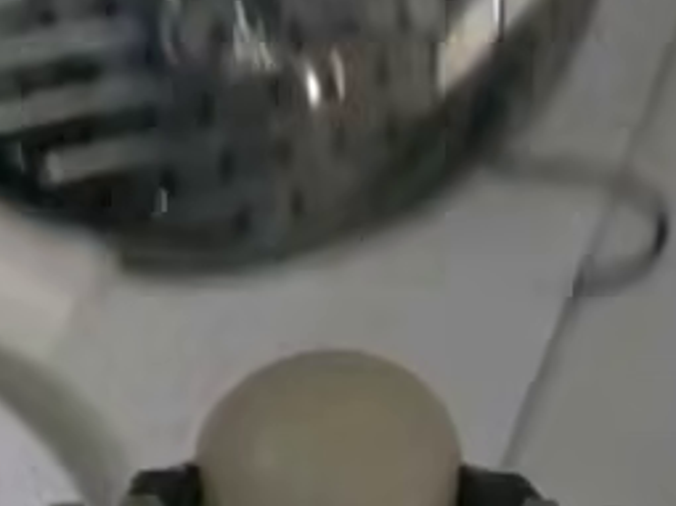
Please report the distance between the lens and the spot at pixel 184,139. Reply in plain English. The camera is separated from the spot at pixel 184,139 by 34 centimeters.
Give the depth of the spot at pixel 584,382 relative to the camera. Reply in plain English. Relative to the camera, the spot at pixel 584,382 sits at a depth of 56 centimeters.
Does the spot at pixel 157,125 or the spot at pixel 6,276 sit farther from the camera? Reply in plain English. Of the spot at pixel 157,125 and the spot at pixel 6,276, the camera is farther from the spot at pixel 6,276.
